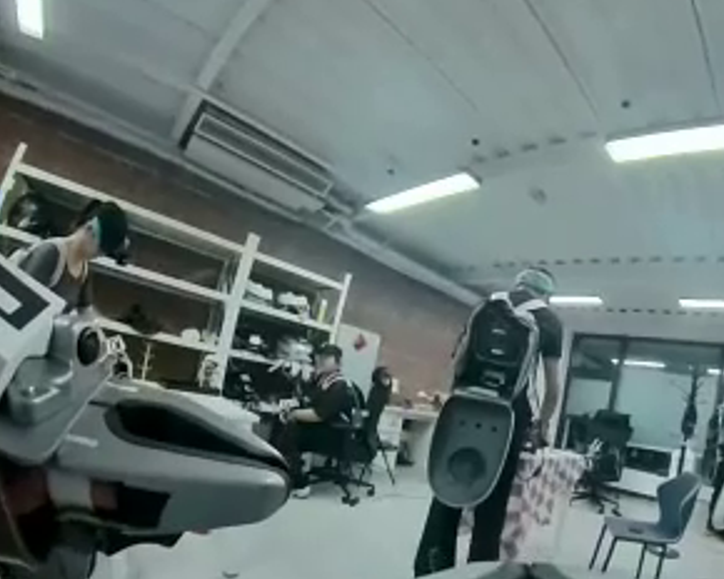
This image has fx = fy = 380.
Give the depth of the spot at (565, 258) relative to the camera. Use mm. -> 4071
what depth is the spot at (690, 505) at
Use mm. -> 1247
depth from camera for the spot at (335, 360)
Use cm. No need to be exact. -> 331
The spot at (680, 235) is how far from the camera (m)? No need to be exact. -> 2.67
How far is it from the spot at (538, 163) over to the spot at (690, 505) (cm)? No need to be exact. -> 256
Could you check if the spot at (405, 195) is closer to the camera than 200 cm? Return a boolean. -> False
